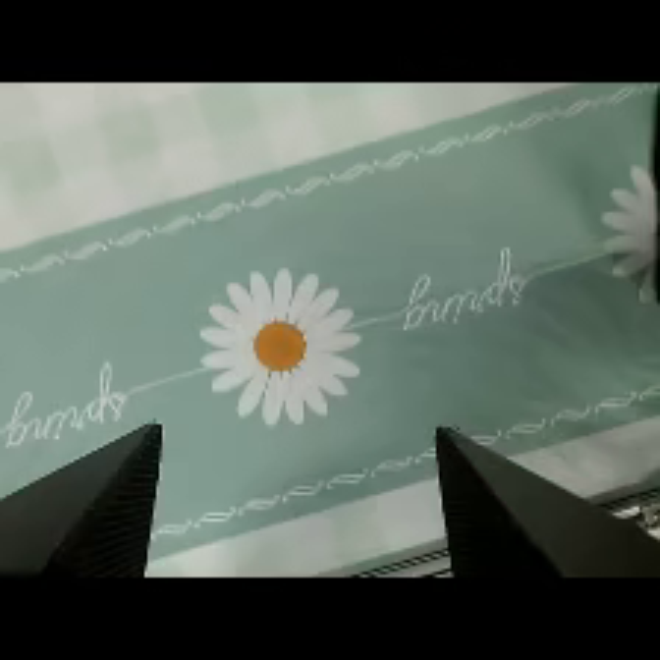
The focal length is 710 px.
| point <340, 349> range from camera | 53.2 cm. |
| point <402, 525> depth | 53.6 cm. |
| measured depth of point <499, 316> | 53.1 cm. |
| Euclidean point <608, 157>–point <499, 316> | 14.4 cm. |
| point <484, 296> observed depth | 53.1 cm. |
| distance from camera to point <608, 157> | 52.9 cm. |
| 3D distance between point <272, 416> and point <89, 175> | 22.9 cm. |
